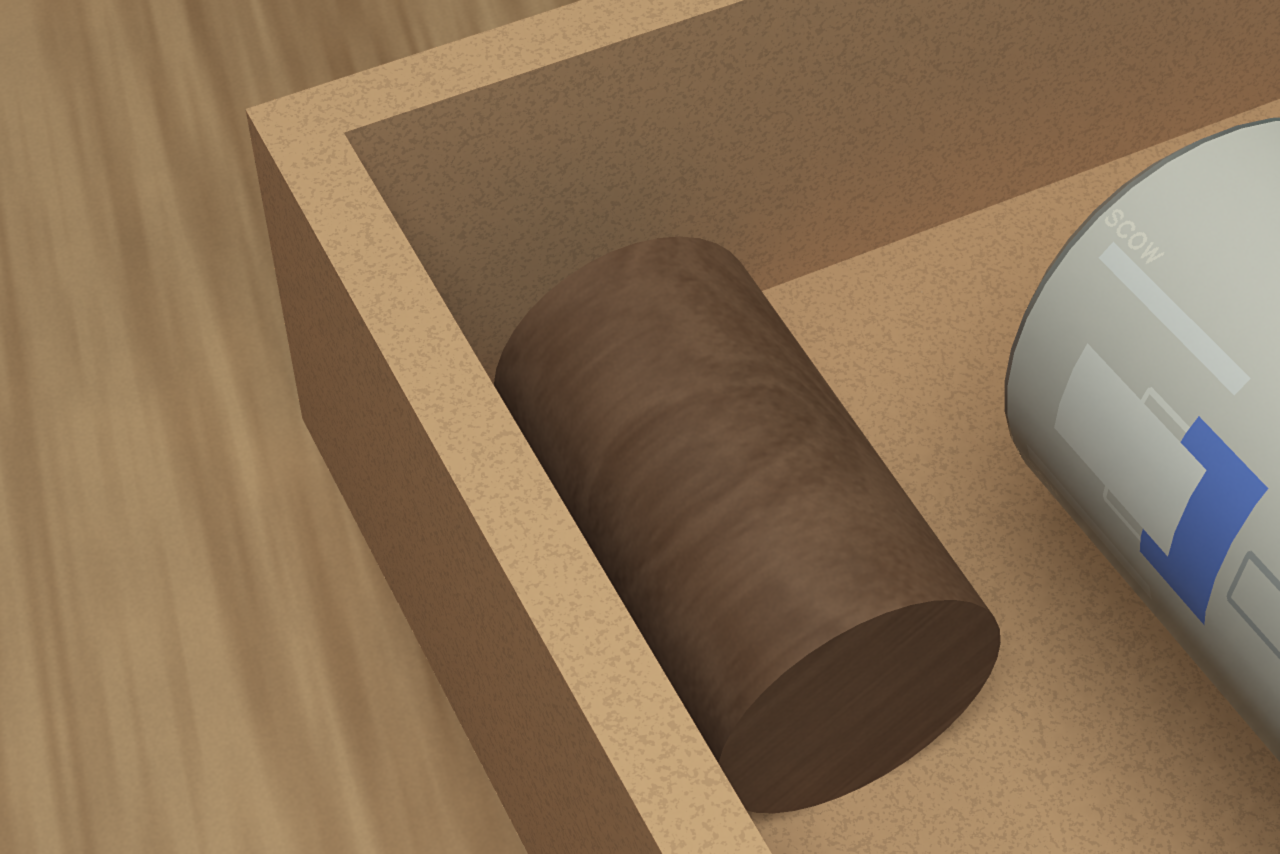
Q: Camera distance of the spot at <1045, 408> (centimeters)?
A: around 31.5 centimeters
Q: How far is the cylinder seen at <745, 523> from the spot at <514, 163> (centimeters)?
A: around 7.7 centimeters
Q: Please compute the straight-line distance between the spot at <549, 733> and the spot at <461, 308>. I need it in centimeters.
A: around 10.5 centimeters
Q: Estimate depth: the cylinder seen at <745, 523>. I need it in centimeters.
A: around 33.7 centimeters
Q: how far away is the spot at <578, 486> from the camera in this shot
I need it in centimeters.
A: around 35.9 centimeters
